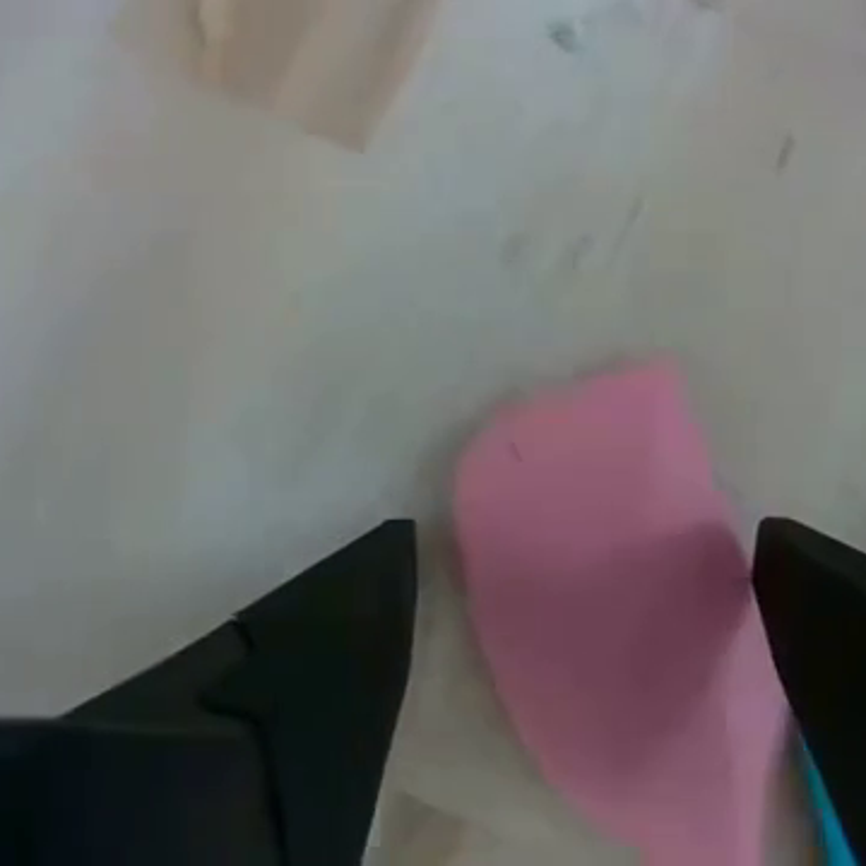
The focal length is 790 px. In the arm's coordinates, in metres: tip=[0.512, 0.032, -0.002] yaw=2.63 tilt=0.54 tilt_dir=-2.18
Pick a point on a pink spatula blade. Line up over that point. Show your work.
Pink spatula blade: pixel (595, 602)
Where the gripper would land: (605, 561)
Error right in the image ≈ -0.002 m
Error up in the image ≈ -0.005 m
Image right, in the arm's axes = (cos(yaw), sin(yaw)) = (cos(2.63), sin(2.63)) = (-0.872, 0.490)
Image up, in the arm's axes = (-sin(yaw), cos(yaw)) = (-0.490, -0.872)
Move = error right × image right + error up × image up = -0.002 × (-0.872, 0.490) + (-0.005) × (-0.490, -0.872) = (0.004, 0.003) m
Target = tip + move = (0.512, 0.032) + (0.004, 0.003) = (0.516, 0.035) m
Length of the move = √(0.004² + 0.003²) = 0.005 m
Lined up already (within 0.02 m)? 0.005 < 0.02, so yes
